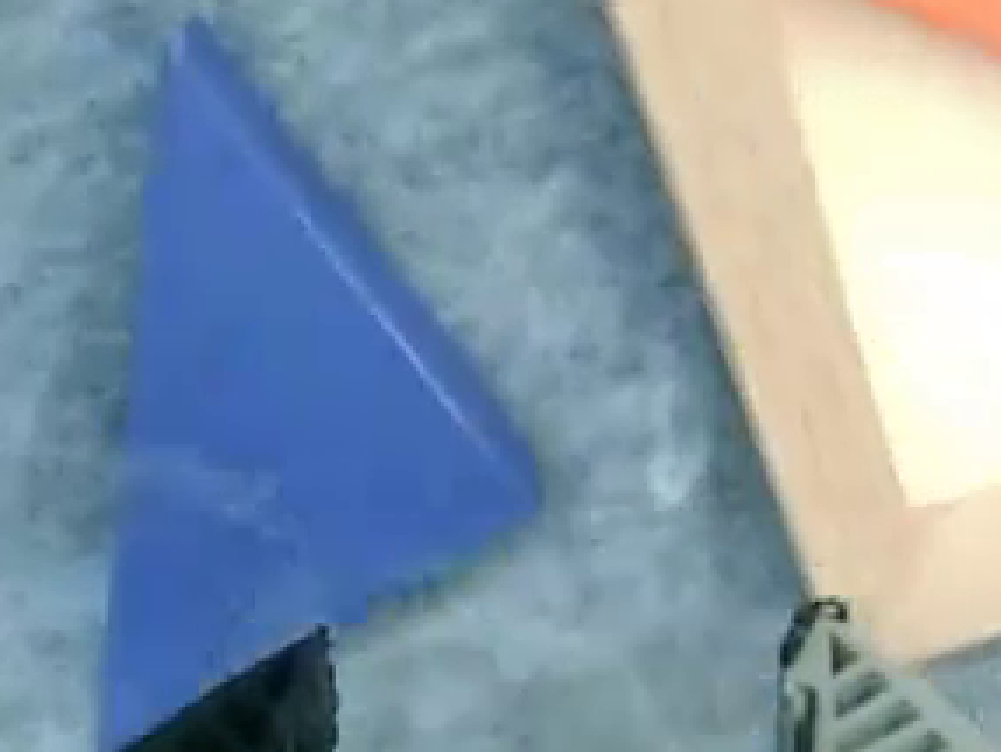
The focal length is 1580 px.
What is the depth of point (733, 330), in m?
0.121
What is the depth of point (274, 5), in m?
0.116
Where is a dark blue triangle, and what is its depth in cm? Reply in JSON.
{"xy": [320, 456], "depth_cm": 12.5}
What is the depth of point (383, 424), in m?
0.123
